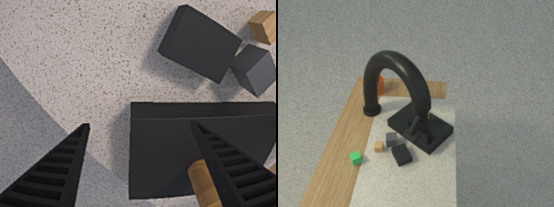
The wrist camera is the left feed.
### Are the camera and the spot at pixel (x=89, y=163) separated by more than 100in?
No.

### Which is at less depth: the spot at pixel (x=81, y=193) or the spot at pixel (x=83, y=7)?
The spot at pixel (x=83, y=7) is in front.

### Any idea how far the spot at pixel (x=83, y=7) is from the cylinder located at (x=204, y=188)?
About 10.6in, straight-line.

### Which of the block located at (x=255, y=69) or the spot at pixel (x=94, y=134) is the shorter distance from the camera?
That's the block located at (x=255, y=69).

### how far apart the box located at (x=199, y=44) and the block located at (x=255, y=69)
It comes to 3.1in.

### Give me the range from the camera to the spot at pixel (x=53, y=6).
Looks like 7.0in.

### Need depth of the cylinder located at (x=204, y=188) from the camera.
Close to 8.0in.

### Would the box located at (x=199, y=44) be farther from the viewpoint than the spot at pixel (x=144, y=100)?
No.

